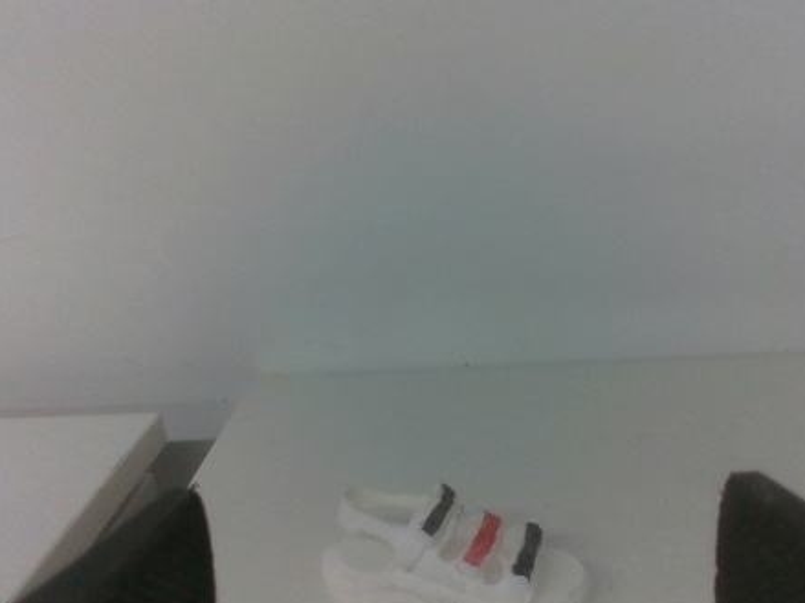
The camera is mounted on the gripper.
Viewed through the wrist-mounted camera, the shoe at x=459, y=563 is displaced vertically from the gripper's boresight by 16.9 cm down.
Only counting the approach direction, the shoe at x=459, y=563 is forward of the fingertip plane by 21.3 cm.
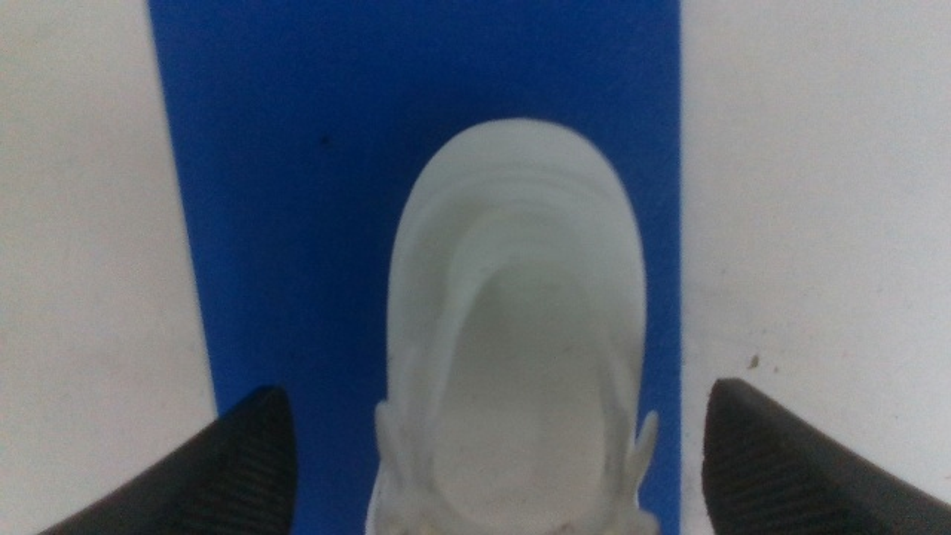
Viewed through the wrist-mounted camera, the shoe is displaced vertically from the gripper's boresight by 1.1 cm up.
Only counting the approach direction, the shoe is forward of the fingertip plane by 1.3 cm.
